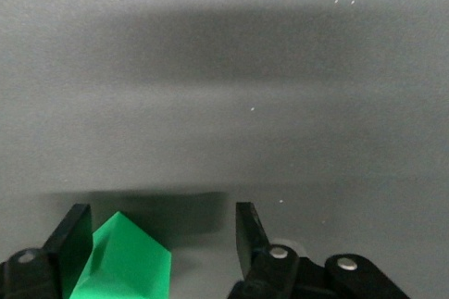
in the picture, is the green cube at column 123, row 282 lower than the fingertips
yes
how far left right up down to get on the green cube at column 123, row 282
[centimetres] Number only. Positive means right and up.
-1.3, -0.3
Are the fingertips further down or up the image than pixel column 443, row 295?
up
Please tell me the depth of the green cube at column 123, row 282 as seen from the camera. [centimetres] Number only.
13.2
